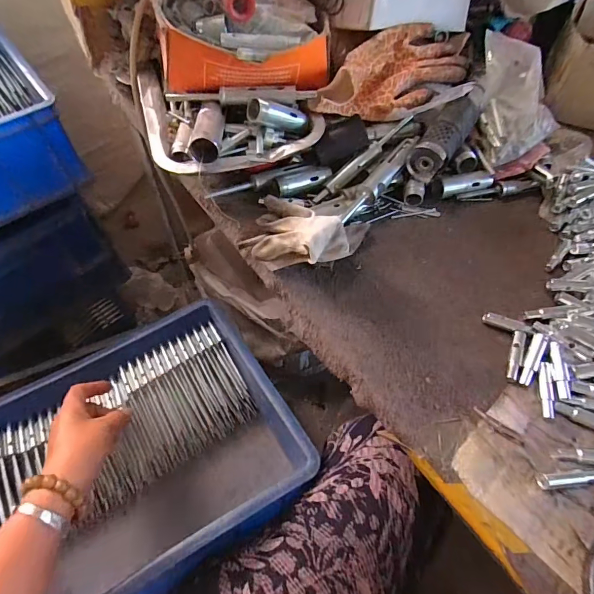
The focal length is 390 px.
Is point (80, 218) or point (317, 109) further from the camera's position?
point (80, 218)

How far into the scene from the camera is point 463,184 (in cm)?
45.7

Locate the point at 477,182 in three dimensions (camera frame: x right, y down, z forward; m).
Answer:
(0.212, -0.134, 0.457)

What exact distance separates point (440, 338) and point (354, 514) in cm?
19.7

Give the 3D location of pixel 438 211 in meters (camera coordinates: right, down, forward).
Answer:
(0.164, -0.099, 0.452)

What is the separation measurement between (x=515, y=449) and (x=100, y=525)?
0.534m

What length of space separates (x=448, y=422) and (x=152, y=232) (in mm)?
1063

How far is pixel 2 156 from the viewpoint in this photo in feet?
1.736

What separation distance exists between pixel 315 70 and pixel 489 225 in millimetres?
263

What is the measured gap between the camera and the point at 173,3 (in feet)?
1.452

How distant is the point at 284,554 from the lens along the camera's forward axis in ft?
1.313

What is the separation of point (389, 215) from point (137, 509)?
534mm

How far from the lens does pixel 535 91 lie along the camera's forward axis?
443 mm

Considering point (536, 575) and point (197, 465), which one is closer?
point (536, 575)

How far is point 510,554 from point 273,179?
0.397 metres

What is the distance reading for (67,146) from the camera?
0.577 meters

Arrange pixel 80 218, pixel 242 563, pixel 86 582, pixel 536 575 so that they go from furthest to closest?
pixel 80 218
pixel 86 582
pixel 242 563
pixel 536 575

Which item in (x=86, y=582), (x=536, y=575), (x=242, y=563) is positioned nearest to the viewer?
(x=536, y=575)

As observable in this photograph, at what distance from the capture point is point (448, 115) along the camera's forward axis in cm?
44.2

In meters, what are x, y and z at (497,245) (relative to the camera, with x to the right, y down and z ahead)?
(0.224, -0.058, 0.435)

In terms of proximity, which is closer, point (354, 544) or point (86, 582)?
point (354, 544)

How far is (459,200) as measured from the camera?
46.1 cm

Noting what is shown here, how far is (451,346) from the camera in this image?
14.39 inches
